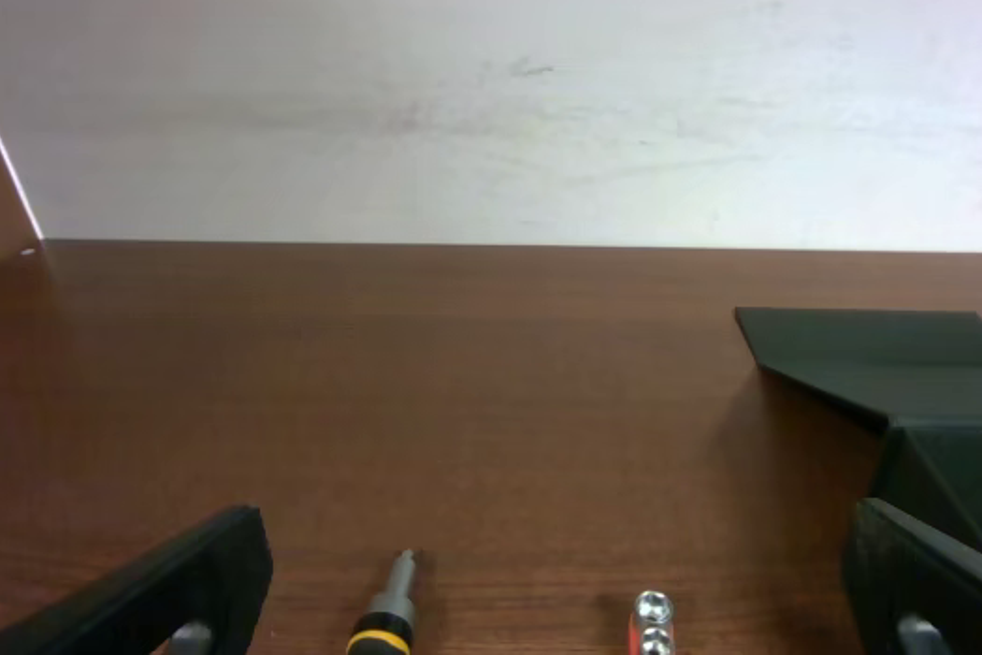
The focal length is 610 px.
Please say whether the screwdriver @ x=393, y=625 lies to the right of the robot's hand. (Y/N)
N
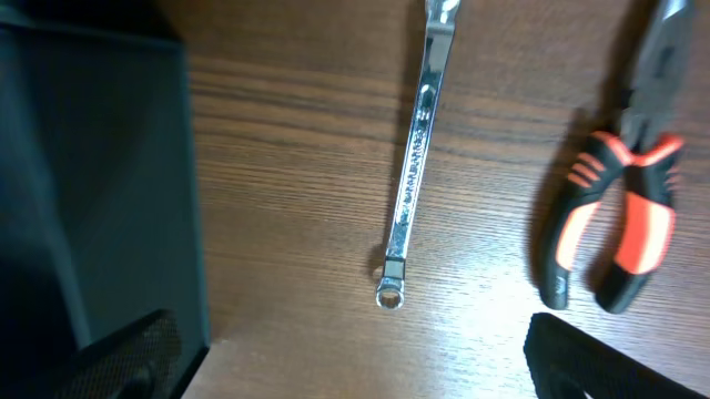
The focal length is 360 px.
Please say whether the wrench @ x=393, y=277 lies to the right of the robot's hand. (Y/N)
Y
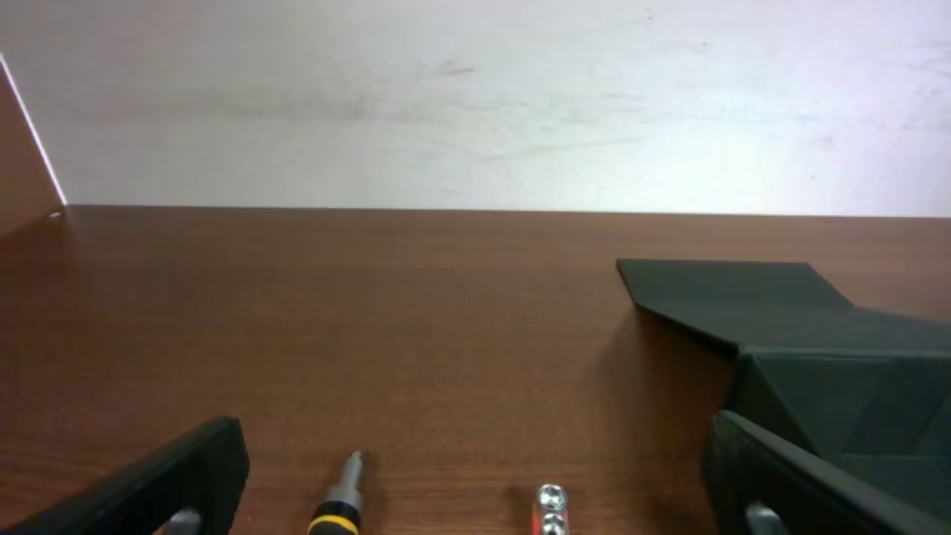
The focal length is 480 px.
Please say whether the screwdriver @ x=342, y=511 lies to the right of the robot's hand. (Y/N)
N
